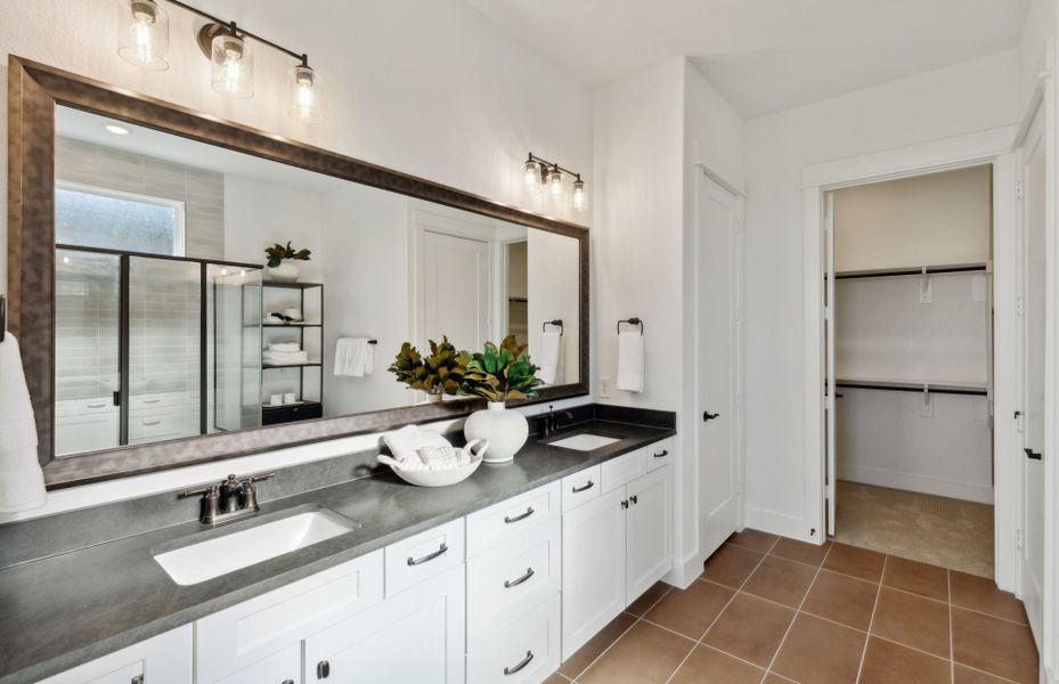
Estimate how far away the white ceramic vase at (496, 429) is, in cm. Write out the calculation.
Edges: (463, 432), (528, 432)
Real size ≈ 27.2 cm
Size in the image = 528 − 463 = 65 px
Focal length ≈ 500 px
Depth = focal length × real size / size in the image = 500 × 27.2 / 65 = 209.2 cm
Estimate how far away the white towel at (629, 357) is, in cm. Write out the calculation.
Edges: (630, 330), (629, 391)
Real size ≈ 35.2 cm
Size in the image = √((630 − 629)² + (391 − 330)²) = 61 px
Depth = focal length × real size / size in the image = 500 × 35.2 / 61 = 288.5 cm
